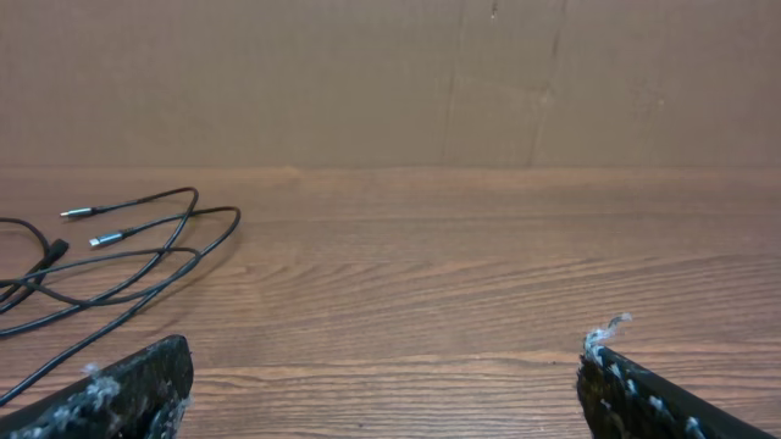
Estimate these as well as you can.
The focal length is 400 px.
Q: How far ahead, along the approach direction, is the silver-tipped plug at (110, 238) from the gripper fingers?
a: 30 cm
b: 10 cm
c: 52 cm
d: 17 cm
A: a
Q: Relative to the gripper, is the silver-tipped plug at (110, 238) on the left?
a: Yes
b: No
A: a
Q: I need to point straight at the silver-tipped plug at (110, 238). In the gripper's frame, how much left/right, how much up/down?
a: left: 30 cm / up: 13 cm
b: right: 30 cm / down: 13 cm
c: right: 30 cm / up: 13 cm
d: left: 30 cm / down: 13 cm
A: d
